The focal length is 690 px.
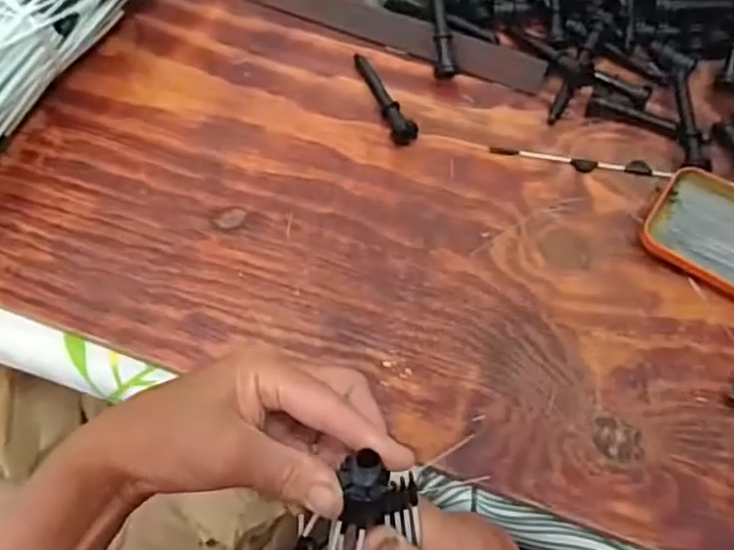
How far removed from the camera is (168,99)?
22.44 inches

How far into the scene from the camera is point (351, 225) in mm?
514

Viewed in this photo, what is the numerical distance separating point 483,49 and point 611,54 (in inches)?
4.25

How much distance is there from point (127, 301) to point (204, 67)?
21.8cm

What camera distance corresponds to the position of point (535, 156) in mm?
538

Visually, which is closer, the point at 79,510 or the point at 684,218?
the point at 79,510

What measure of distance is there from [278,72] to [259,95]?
29 mm

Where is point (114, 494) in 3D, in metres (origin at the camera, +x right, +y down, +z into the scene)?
(-0.123, 0.107, 0.335)

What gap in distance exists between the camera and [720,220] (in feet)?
1.642

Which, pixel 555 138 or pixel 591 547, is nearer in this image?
pixel 591 547

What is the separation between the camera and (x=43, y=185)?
1.750 feet

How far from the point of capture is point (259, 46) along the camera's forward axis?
59.8cm

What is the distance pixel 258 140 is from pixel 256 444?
0.293 meters

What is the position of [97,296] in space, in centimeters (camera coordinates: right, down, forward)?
(-18.8, 1.6, 48.8)

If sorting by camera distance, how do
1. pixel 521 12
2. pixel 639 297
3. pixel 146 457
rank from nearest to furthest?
pixel 146 457 → pixel 639 297 → pixel 521 12

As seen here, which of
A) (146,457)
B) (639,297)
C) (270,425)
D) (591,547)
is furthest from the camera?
(639,297)

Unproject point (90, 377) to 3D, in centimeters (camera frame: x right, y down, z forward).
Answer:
(-19.1, 7.2, 48.0)

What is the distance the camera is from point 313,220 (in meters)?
0.515

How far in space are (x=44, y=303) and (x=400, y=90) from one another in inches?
12.47

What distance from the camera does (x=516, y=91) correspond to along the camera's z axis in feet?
1.873

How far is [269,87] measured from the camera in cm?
56.9

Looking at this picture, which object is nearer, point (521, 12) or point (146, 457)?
point (146, 457)

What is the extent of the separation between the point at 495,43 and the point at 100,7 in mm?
312
